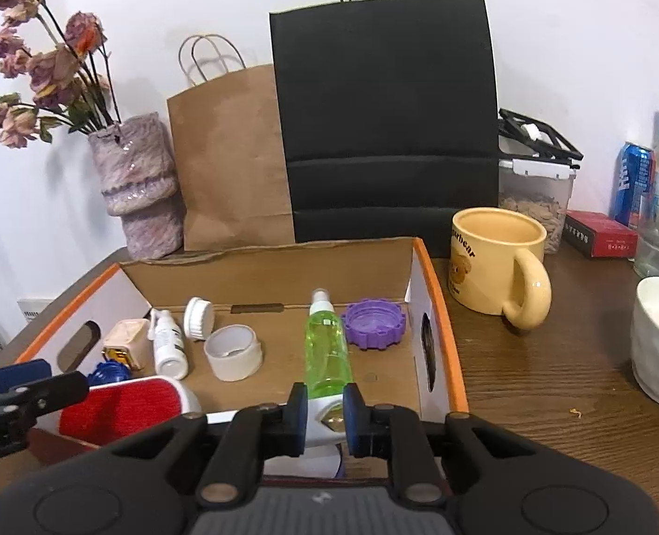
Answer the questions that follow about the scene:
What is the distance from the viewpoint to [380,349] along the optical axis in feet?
0.90

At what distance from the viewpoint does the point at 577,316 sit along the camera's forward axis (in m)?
0.28

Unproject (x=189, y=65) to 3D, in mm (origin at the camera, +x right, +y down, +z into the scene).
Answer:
(-223, -339, 466)

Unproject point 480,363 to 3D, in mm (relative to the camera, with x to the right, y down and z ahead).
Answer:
(120, 73, 248)

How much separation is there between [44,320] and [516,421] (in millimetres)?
612

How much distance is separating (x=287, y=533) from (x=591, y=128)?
1.946 ft

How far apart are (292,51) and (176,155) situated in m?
0.27

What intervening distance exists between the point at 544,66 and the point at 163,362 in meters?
0.59

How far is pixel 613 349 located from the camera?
0.23 meters

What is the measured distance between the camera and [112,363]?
248 millimetres

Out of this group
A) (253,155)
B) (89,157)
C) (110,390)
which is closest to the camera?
(110,390)

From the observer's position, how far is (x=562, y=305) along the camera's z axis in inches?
11.74

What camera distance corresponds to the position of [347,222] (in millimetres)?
426

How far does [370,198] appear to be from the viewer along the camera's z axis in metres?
0.41

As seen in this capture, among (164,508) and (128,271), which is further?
(128,271)

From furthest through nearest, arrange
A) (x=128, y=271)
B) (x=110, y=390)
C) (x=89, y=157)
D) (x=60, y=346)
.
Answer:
(x=89, y=157)
(x=128, y=271)
(x=60, y=346)
(x=110, y=390)

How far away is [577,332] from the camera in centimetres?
26.0

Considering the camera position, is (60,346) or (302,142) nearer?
(60,346)

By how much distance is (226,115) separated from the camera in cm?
44.3

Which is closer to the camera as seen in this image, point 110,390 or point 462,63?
point 110,390

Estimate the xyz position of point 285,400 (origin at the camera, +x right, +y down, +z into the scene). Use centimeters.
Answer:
(-3.2, 9.6, 23.9)

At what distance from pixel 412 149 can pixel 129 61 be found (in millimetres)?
523

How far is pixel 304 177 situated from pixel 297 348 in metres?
0.22
